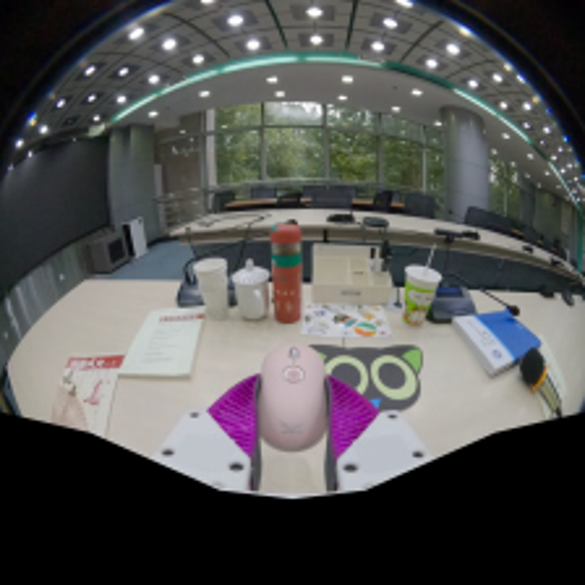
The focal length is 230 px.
Now find how far the spot at (181, 147) is from the spot at (372, 288).
(A) 5.65 m (B) 3.32 m
A
Camera-to-spot at (231, 118) range?
(A) 8.56 m (B) 5.82 m (C) 12.58 m (D) 3.96 m
D
Identify the one closer to the camera: the spot at (372, 288) or the spot at (348, 110).
(A) the spot at (348, 110) (B) the spot at (372, 288)
B
